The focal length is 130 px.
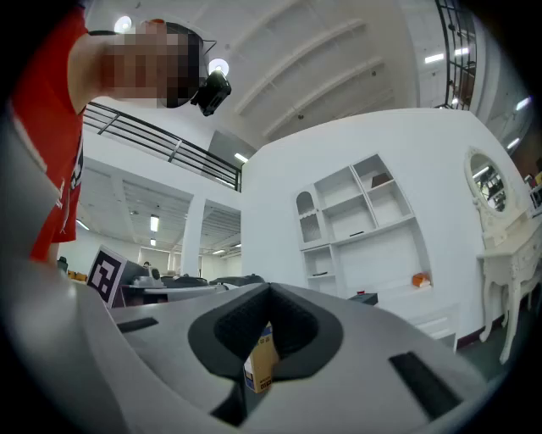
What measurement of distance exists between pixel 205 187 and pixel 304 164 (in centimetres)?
167.3

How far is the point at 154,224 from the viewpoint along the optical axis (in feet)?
7.952

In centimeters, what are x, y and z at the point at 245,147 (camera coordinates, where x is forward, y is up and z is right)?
(367.4, 213.3, -83.5)

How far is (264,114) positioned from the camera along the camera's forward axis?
380.1 cm

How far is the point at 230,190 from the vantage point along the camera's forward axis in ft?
7.977

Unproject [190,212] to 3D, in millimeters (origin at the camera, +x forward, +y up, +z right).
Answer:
(1772, 47, -1257)

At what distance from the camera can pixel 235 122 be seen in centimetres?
352.9

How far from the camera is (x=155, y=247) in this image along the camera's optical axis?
4.379 metres

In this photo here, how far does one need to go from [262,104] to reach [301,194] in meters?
4.172

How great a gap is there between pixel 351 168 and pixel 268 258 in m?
1.453

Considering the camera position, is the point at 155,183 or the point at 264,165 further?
the point at 264,165

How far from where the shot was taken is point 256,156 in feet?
9.271

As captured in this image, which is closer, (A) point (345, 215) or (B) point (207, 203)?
(A) point (345, 215)

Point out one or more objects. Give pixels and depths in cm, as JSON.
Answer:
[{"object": "box", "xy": [364, 297], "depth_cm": 63.4}]

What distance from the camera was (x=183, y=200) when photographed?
2.184 metres

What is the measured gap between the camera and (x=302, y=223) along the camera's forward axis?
121.7 cm

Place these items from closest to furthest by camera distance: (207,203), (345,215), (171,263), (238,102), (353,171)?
(353,171), (345,215), (207,203), (238,102), (171,263)

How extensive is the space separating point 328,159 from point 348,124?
2.203 feet
